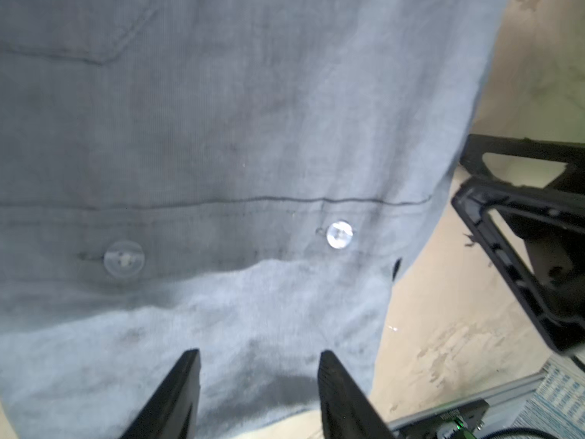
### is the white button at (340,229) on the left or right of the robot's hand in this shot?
Right.

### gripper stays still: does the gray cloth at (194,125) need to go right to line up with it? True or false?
True.

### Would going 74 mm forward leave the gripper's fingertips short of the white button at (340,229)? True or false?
False.

